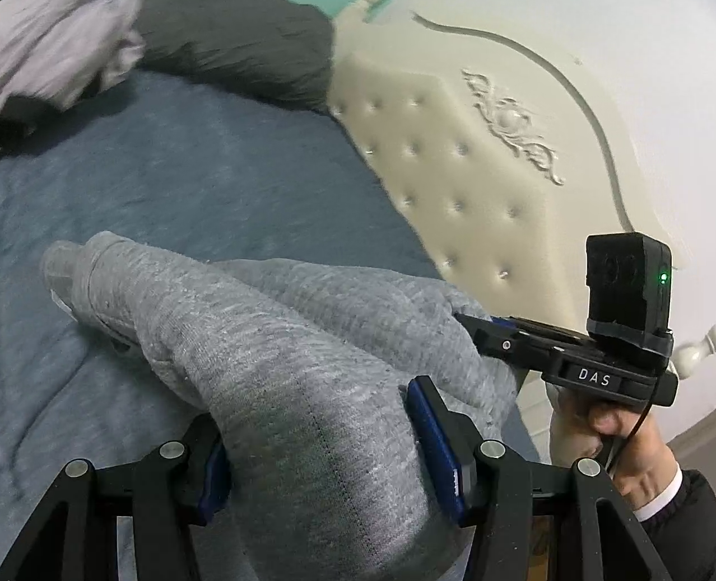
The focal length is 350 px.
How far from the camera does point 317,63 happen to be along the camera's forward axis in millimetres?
746

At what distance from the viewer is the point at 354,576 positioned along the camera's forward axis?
2.53 inches

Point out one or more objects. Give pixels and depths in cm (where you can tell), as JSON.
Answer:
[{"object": "blue bed cover", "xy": [173, 188], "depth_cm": 45.0}, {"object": "grey knit sweater", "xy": [274, 345]}, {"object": "cream tufted headboard", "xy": [470, 160], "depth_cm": 74.0}]

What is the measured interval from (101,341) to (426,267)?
670 mm

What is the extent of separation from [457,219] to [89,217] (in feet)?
2.37

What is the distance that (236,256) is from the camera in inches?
18.46

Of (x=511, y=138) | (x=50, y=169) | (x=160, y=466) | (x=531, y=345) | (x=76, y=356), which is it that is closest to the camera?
(x=160, y=466)

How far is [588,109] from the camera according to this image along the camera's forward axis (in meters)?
0.56

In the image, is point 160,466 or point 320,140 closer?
point 160,466

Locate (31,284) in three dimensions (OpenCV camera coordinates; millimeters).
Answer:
(-331, -7, 236)

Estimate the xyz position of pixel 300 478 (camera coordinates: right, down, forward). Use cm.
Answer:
(-1.3, 4.5, 7.4)

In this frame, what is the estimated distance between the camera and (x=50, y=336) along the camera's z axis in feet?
0.76

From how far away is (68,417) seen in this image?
213mm

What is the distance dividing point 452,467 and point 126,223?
17.52 inches

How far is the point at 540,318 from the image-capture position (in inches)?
26.55

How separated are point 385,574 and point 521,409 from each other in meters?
0.78

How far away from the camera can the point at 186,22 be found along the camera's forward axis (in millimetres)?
506

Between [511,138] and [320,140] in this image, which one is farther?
[320,140]
